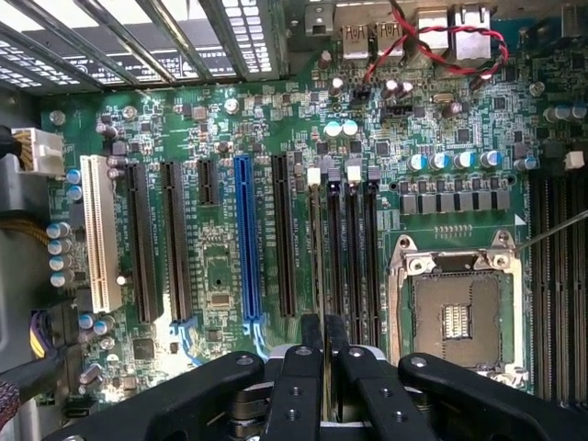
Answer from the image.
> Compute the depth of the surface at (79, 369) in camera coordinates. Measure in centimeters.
21 centimeters
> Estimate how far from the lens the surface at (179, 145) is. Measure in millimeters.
208 millimeters
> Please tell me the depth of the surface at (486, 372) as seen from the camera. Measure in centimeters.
21 centimeters
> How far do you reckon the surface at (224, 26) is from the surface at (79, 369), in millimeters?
205 millimeters
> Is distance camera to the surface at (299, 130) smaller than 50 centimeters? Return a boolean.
true
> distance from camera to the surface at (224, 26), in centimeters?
14 centimeters
